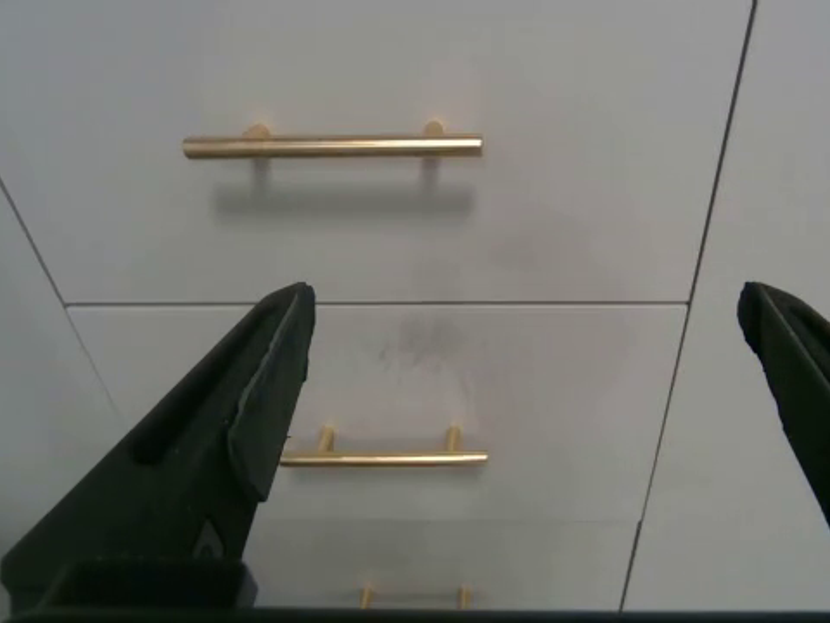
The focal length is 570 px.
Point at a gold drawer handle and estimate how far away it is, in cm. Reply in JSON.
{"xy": [431, 144], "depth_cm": 28.8}
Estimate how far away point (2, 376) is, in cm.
39.8
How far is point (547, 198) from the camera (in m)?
0.324
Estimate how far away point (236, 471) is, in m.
0.087
